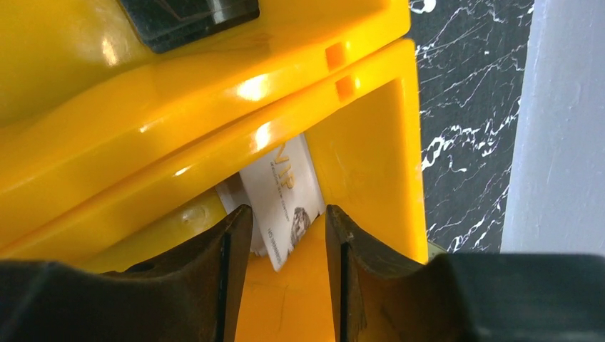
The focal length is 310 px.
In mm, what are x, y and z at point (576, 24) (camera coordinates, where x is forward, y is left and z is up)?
(317, -282, 155)

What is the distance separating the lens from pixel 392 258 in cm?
8.0

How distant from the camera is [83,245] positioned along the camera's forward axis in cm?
6.2

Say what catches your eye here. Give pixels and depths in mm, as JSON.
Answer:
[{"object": "white credit card", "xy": [281, 192], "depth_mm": 171}]

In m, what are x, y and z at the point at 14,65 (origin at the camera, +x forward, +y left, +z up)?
(0.101, 0.095, 0.036)

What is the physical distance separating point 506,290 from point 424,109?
0.24m

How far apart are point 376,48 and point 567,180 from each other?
440 mm

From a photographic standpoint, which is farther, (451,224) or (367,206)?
(451,224)

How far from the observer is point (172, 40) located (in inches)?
4.96

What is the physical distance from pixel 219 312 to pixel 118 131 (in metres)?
0.06

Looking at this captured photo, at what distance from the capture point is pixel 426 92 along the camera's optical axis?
0.812ft

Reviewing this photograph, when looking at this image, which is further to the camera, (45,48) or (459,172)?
(459,172)

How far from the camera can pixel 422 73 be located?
0.24 meters

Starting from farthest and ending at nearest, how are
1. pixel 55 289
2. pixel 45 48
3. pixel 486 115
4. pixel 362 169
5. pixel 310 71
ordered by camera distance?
pixel 486 115 > pixel 362 169 > pixel 45 48 > pixel 310 71 > pixel 55 289

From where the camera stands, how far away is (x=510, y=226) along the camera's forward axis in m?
0.48

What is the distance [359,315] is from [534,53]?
0.40 meters

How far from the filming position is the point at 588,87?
33.3 cm

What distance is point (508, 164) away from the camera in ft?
1.32
